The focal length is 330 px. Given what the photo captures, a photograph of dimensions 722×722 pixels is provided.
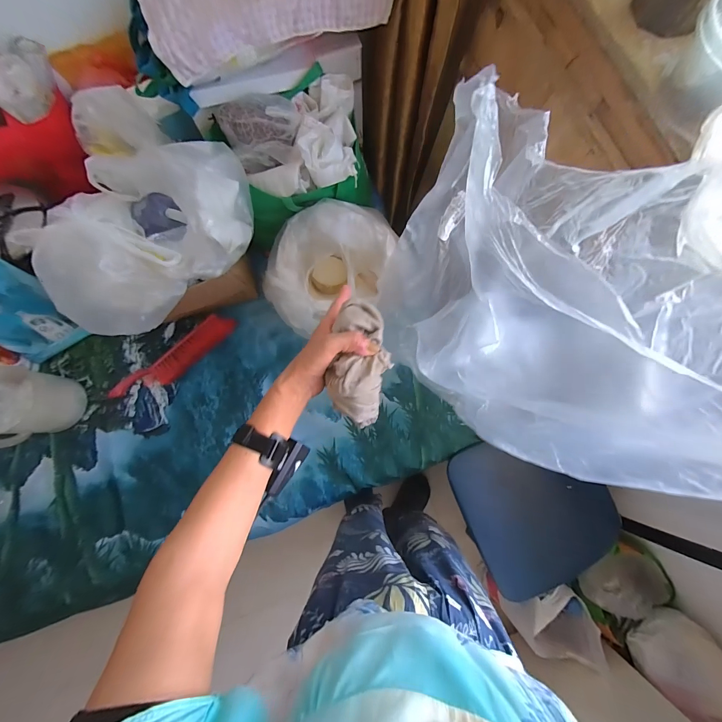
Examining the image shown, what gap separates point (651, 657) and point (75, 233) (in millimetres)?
1576

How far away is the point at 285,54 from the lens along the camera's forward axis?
770 mm

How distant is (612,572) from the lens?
903mm

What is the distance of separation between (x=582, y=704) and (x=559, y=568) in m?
0.26

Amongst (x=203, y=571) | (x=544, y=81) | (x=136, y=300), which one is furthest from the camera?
(x=136, y=300)

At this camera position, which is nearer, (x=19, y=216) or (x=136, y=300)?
(x=136, y=300)

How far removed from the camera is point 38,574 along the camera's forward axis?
852mm

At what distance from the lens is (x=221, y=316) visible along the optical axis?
0.98 m

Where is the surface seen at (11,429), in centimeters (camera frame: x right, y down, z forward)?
(-88.8, 17.4, 83.0)

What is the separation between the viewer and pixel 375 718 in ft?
0.67

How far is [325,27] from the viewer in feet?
2.30

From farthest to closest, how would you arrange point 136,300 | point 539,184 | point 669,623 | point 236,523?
point 669,623, point 136,300, point 236,523, point 539,184

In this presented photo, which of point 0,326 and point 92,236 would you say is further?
point 0,326

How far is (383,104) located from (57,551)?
61.05 inches

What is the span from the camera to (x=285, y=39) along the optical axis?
69.2cm

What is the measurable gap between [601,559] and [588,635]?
0.20m

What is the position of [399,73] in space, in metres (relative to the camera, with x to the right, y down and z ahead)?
(0.102, -0.752, 0.853)

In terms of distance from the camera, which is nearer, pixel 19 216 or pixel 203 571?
pixel 203 571

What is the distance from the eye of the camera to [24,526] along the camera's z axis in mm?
896

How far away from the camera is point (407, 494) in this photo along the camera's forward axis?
1.25 metres

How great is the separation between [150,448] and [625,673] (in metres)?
1.37

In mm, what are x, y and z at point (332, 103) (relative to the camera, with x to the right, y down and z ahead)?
(-69, -617, 782)

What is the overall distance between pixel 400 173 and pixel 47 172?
101.9cm
